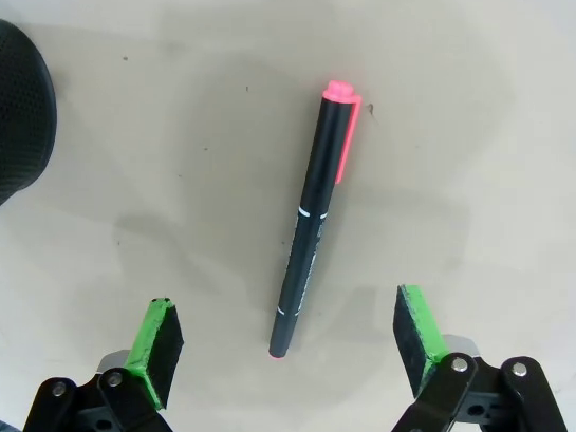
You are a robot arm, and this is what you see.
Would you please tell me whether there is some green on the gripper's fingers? Yes, both of the gripper's fingers have bright green on them.
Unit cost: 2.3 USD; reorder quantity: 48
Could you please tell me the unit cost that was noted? The unit cost noted is 2.3 USD.
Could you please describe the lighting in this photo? Fairly bright, with soft shadows.
whats closer to the camera the spot at (312, 187) or the spot at (337, 389)
Tell me briefly. Looks like the spot at (312, 187).
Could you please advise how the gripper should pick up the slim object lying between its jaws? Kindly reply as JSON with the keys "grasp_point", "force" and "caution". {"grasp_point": "around the middle of the barrel, with the jaws closing across its narrow width", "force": "light to moderate", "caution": "avoid pulling on the clip, and keep it from rolling"}
If I'm looking through this camera, how far away is the spot at (340, 92)? A rough figure will do. Tell me briefly. 119 mm.
